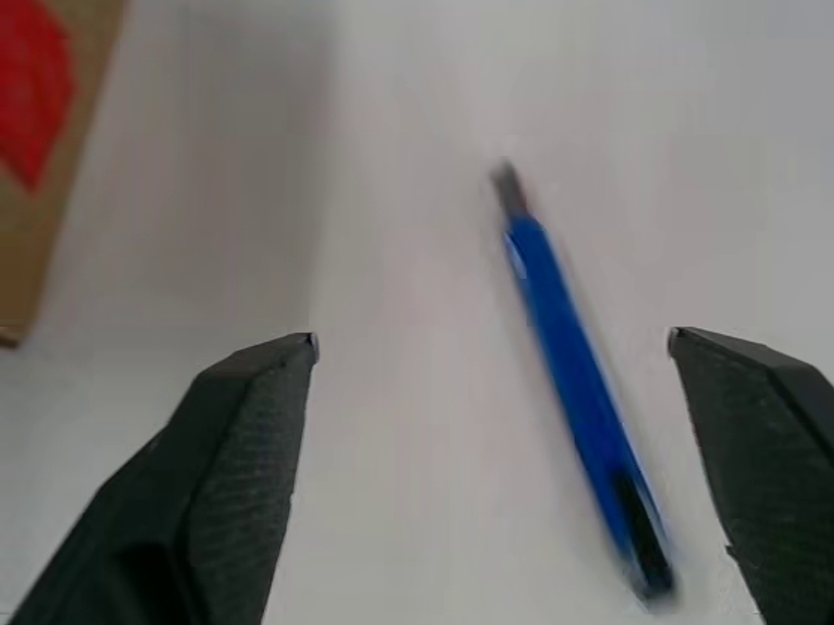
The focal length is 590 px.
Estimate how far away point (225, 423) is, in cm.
6.6
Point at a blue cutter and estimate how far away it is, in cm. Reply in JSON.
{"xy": [575, 378], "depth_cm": 16.9}
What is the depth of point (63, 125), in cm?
18.9
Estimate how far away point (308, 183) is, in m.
0.20
